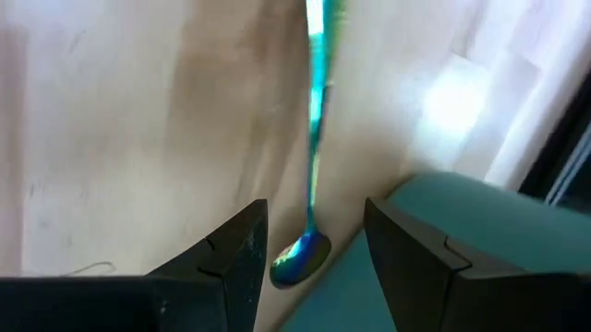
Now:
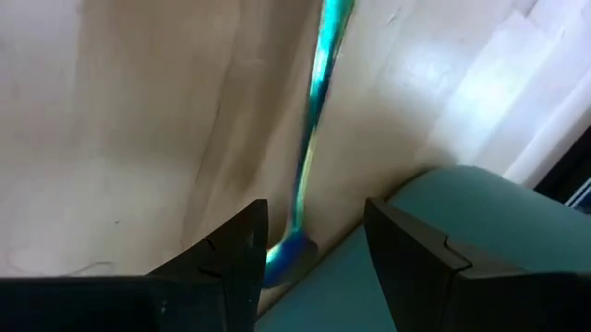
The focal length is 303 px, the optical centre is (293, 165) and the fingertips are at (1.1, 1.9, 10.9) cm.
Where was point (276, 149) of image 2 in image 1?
[292, 166]
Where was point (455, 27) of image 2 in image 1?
[410, 69]
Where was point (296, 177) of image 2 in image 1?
[308, 184]
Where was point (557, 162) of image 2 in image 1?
[532, 164]
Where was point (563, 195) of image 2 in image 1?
[543, 193]
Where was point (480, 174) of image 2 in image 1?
[461, 179]
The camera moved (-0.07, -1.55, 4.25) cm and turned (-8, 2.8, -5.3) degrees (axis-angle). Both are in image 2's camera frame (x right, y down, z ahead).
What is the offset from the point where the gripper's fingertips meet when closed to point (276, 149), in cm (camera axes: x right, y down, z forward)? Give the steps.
Match in image 1: (292, 166)
Lens distortion: small
With the camera's turn undone = (292, 166) rotated by (8, -2.8, 5.3) degrees = (279, 123)
Parallax in y = 123 - 149 = -26 px
Pixels from centre = 123 - 165 = -42 px
Depth = (focal length · move down - pixels from centre · move ahead) / parallax = (303 · (-1.55) - (-42) · 4.25) / (-26) = (-469.65 - (-178.5)) / (-26) = -291.15 / (-26) = 11.2 cm
Right of the camera = (x - centre x) · depth / focal length = (276 - 293) · 11.2 / 303 = -0.6 cm
Down from the camera = (y - centre y) · depth / focal length = (149 - 165) · 11.2 / 303 = -0.6 cm
Offset = (right, down, depth) - fingertips = (-0.6, -0.6, 11.2) - (1.1, 1.9, 10.9) = (-1.7, -2.5, 0.3) cm
Between the fingers? no
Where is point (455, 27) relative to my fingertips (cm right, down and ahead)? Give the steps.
Match in image 1: (410, 69)
Lens distortion: small
With the camera's turn undone = (410, 69) rotated by (8, -2.8, 5.3) degrees = (410, 34)
Parallax in x = 410 - 455 = -45 px
Pixels from centre = 410 - 293 = 117 px
Depth = (focal length · move right - pixels from centre · move ahead) / parallax = (303 · (-0.07) - 117 · 4.25) / (-45) = (-21.21 - 497.25) / (-45) = -518.46 / (-45) = 11.5 cm
Right of the camera ≈ 6.3 cm
Down from the camera ≈ -5.3 cm
Offset = (right, down, depth) - fingertips = (6.3, -5.3, 11.5) - (1.1, 1.9, 10.9) = (5.2, -7.2, 0.6) cm
Between the fingers? no
